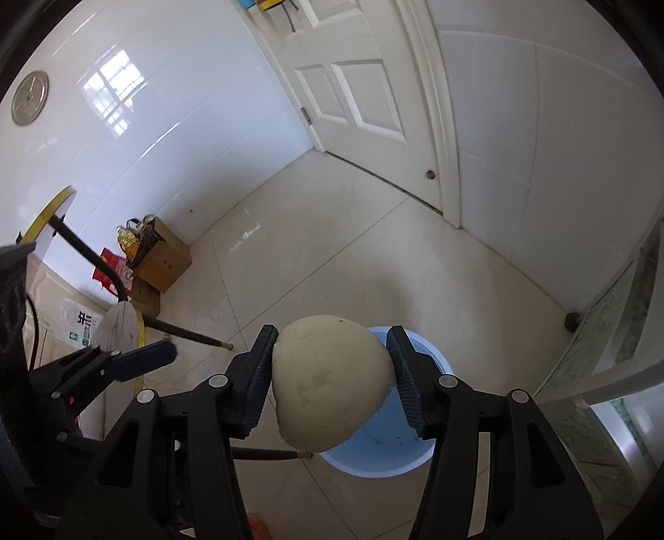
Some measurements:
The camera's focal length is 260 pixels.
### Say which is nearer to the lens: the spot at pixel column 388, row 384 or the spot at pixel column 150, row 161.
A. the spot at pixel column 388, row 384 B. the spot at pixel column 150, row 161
A. the spot at pixel column 388, row 384

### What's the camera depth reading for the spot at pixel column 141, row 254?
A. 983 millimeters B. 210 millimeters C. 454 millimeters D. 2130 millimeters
A. 983 millimeters

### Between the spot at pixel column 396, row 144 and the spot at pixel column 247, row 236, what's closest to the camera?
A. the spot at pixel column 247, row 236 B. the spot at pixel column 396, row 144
B. the spot at pixel column 396, row 144

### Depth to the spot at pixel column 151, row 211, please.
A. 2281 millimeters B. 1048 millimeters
B. 1048 millimeters

